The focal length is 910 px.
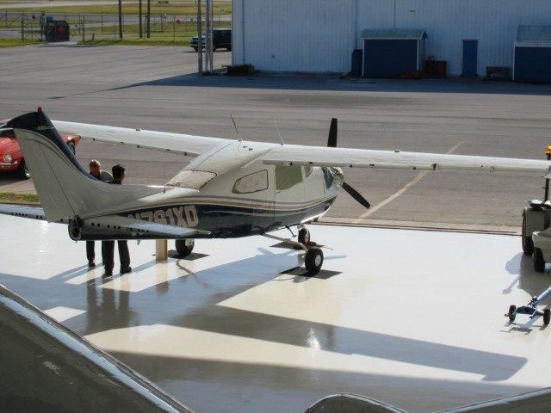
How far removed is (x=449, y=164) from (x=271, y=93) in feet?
114

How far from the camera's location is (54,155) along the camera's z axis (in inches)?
541

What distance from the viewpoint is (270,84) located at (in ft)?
176

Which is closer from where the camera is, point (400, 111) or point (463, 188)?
point (463, 188)

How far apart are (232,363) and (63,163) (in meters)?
4.20

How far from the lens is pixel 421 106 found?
43.5m

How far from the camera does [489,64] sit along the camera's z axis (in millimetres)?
55719

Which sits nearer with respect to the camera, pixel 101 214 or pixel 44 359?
pixel 44 359

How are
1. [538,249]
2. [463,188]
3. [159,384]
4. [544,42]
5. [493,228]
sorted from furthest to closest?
[544,42] > [463,188] > [493,228] > [538,249] > [159,384]

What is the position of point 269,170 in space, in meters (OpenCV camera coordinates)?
(-0.11, -0.63, 16.09)

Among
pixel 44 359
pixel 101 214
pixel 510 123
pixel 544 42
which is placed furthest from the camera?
pixel 544 42

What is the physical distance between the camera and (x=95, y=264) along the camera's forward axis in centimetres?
1727

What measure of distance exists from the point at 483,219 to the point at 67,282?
31.2ft

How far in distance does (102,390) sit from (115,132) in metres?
18.2

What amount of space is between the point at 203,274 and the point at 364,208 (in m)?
6.25

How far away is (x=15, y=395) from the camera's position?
1.31 m

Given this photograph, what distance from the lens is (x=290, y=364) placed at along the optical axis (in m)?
12.0

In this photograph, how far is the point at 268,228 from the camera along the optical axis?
16.1 m

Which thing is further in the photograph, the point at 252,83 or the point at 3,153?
the point at 252,83

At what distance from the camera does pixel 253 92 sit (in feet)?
162

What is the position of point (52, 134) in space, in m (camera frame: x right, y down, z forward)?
(-3.36, -1.08, 13.73)

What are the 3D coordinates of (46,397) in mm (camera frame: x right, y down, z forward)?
(-325, 271, 1298)

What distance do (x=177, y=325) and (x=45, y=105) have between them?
30.8 meters
